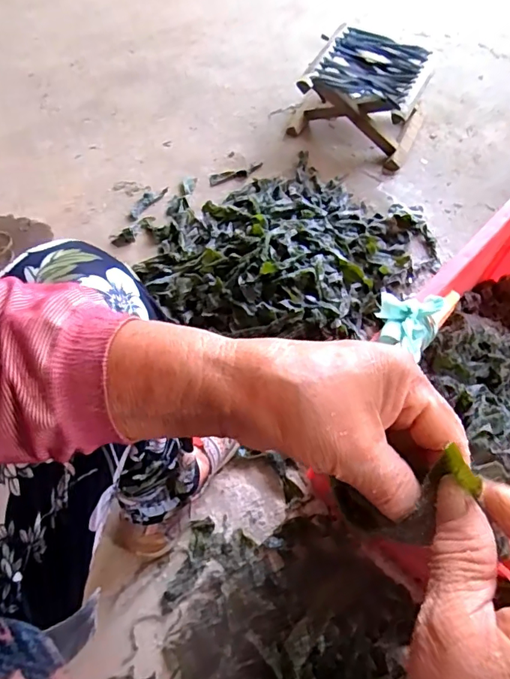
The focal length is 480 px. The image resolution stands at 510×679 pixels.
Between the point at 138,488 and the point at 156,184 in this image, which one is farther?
the point at 156,184

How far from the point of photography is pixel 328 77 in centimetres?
89.8

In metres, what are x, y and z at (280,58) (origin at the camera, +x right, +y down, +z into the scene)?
(0.064, -0.706, 1.152)

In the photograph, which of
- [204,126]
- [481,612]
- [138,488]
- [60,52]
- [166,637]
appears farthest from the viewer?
[60,52]

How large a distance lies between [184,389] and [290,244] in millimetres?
566

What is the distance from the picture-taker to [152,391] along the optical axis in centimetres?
19.9

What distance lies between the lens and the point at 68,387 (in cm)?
20.5

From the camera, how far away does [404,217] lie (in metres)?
0.876

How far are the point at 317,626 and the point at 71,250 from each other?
477mm

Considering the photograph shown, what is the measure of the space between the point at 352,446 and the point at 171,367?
77 millimetres

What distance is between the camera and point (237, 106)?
1.067 metres

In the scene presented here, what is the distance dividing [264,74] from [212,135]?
0.883ft

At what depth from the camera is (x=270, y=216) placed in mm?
795

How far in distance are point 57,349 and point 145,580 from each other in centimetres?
48.1

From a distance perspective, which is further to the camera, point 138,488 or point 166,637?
point 166,637

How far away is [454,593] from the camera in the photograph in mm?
172

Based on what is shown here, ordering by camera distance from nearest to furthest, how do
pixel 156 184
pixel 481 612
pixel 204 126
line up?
pixel 481 612 → pixel 156 184 → pixel 204 126

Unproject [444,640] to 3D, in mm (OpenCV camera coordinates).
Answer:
(62, 98, 162)

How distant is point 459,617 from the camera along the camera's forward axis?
0.541 ft

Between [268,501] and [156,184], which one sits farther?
[156,184]

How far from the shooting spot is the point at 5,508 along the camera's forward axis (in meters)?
0.293

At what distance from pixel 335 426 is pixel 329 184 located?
84.8cm

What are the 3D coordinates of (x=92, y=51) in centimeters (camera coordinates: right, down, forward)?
(-39.2, -69.5, 111.4)
